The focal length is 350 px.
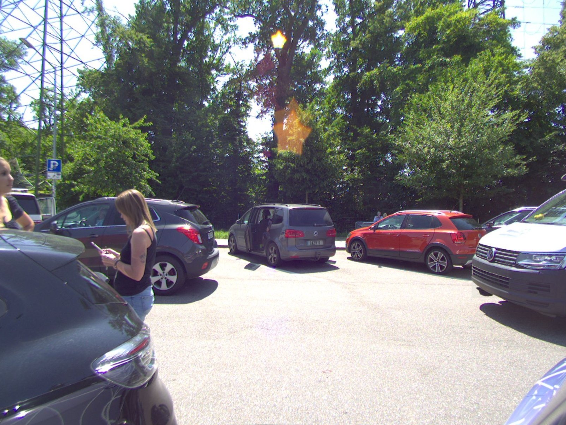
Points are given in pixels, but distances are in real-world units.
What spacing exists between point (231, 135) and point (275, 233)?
60.1 feet

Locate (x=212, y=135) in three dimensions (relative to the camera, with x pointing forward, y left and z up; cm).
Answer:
(2816, 570, 604)

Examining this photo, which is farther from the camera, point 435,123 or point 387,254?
point 435,123

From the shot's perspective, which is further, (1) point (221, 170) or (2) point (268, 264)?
(1) point (221, 170)

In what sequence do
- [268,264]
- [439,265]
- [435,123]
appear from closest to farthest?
[439,265] → [268,264] → [435,123]

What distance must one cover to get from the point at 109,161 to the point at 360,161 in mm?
16466

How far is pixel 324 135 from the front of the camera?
18184 mm

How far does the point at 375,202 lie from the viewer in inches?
996

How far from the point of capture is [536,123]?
21944mm

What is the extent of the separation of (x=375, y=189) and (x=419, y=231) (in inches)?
651

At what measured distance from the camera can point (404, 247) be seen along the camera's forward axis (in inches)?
363

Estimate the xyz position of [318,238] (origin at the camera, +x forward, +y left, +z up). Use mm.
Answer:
(9116, -916, -641)

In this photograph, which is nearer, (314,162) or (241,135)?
(314,162)

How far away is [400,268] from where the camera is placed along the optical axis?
896 centimetres

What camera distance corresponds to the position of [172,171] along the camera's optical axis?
84.8 ft

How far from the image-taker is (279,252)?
29.4 ft

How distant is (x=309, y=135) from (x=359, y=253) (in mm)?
9847

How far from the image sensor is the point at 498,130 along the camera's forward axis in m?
16.3

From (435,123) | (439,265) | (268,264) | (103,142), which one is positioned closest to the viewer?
(439,265)

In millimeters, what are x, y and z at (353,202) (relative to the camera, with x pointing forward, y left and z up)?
(25778, -5068, 722)

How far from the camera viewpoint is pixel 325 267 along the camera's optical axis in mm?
9065

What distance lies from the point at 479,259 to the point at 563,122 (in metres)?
23.0

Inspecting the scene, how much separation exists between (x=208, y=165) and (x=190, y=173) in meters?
1.47
